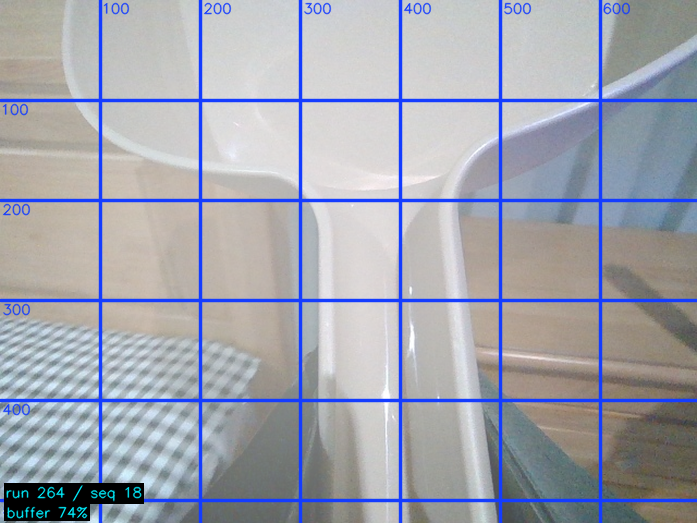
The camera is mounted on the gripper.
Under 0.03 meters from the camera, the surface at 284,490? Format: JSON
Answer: {"answer": false}
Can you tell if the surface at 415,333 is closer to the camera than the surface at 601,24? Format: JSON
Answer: {"answer": true}
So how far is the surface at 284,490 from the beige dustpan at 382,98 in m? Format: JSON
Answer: {"answer_m": 0.159}
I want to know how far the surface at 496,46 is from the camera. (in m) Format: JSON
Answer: {"answer_m": 0.172}
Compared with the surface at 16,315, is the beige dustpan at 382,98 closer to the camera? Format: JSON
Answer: {"answer": true}
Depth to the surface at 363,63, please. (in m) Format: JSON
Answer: {"answer_m": 0.186}
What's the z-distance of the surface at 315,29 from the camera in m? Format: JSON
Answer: {"answer_m": 0.194}
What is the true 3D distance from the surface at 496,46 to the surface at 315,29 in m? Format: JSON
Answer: {"answer_m": 0.079}
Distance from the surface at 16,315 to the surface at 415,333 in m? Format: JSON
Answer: {"answer_m": 0.690}
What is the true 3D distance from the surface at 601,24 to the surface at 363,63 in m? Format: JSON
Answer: {"answer_m": 0.092}
